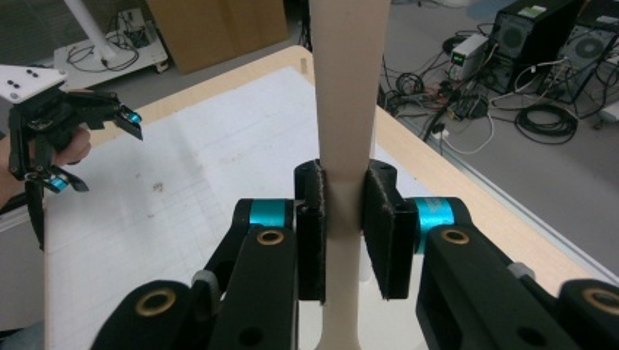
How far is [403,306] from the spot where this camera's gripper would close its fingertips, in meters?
0.28

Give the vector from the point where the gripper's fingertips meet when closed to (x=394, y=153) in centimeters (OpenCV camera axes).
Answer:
(12.8, -4.0, 39.6)

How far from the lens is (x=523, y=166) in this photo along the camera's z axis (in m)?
1.27

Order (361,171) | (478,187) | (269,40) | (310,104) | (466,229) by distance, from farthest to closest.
1. (269,40)
2. (310,104)
3. (478,187)
4. (361,171)
5. (466,229)

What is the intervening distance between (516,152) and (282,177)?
1.24m

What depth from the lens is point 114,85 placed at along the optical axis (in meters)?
2.02

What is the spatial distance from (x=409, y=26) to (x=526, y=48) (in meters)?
0.92

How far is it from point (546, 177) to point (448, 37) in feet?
3.73

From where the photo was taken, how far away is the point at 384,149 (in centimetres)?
51.1

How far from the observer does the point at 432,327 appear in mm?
68

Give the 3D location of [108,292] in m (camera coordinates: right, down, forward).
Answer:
(-0.256, 0.151, 0.402)

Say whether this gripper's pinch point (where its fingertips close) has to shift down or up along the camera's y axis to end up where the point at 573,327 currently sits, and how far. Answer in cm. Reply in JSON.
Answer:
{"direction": "down", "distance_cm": 1.8}

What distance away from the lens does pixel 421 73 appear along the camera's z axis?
1.76 meters

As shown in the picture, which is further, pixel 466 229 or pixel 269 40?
pixel 269 40

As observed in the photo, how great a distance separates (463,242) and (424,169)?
0.44m

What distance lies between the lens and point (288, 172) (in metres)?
0.50

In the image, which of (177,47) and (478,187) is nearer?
(478,187)

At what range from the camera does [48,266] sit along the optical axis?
43.8 centimetres

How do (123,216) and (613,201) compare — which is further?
(613,201)

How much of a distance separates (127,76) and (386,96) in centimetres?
165.5

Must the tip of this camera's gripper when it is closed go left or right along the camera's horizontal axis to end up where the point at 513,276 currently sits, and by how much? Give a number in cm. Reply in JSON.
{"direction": "right", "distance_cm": 2.7}

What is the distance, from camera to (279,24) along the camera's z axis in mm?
2066

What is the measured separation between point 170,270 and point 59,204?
0.26 meters

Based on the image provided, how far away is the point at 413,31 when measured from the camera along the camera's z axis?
2062 mm

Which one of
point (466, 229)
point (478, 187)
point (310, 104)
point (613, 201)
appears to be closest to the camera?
point (466, 229)

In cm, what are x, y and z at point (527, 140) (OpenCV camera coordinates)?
(93.7, -14.5, 135.0)

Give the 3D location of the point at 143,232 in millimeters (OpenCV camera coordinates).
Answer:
(-239, 84, 456)
